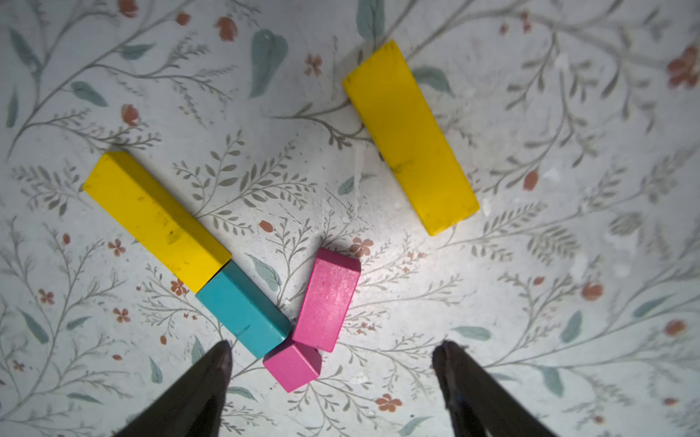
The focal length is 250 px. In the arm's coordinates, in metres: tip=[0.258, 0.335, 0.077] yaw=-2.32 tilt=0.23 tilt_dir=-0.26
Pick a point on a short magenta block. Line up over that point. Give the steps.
Short magenta block: pixel (334, 279)
Going straight down, the gripper lands at: (351, 280)
Offset right in the picture ≈ -0.011 m
Offset up in the picture ≈ 0.000 m
Picture right, in the arm's axes = (cos(yaw), sin(yaw)) = (cos(-2.32), sin(-2.32)) = (-0.681, -0.732)
Picture up, in the arm's axes = (-sin(yaw), cos(yaw)) = (0.732, -0.681)
Move = offset right · picture right + offset up · picture up = -0.011 · (-0.681, -0.732) + 0.000 · (0.732, -0.681) = (0.007, 0.008) m
Goal = tip + move = (0.258, 0.335) + (0.007, 0.008) = (0.265, 0.343) m
Length of the move = √(0.007² + 0.008²) = 0.011 m
Lined up before moving (within 0.02 m)? 0.011 < 0.02, so yes
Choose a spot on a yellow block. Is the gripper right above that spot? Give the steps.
Yellow block: pixel (382, 88)
Going straight down, the gripper lands at: (351, 280)
Offset right in the picture ≈ 0.013 m
Offset up in the picture ≈ 0.097 m
Picture right, in the arm's axes = (cos(yaw), sin(yaw)) = (cos(-2.32), sin(-2.32)) = (-0.681, -0.732)
Picture up, in the arm's axes = (-sin(yaw), cos(yaw)) = (0.732, -0.681)
Move = offset right · picture right + offset up · picture up = 0.013 · (-0.681, -0.732) + 0.097 · (0.732, -0.681) = (0.062, -0.076) m
Goal = tip + move = (0.258, 0.335) + (0.062, -0.076) = (0.320, 0.259) m
Length of the move = √(0.062² + (-0.076)²) = 0.098 m
Lined up (within 0.02 m)? 0.098 ≥ 0.02, so no
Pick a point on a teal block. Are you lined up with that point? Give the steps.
Teal block: pixel (232, 296)
Going straight down, the gripper lands at: (351, 280)
Offset right in the picture ≈ -0.076 m
Offset up in the picture ≈ -0.016 m
Picture right, in the arm's axes = (cos(yaw), sin(yaw)) = (cos(-2.32), sin(-2.32)) = (-0.681, -0.732)
Picture up, in the arm's axes = (-sin(yaw), cos(yaw)) = (0.732, -0.681)
Move = offset right · picture right + offset up · picture up = -0.076 · (-0.681, -0.732) + (-0.016) · (0.732, -0.681) = (0.040, 0.067) m
Goal = tip + move = (0.258, 0.335) + (0.040, 0.067) = (0.298, 0.402) m
Length of the move = √(0.040² + 0.067²) = 0.078 m
Lined up (within 0.02 m)? 0.078 ≥ 0.02, so no
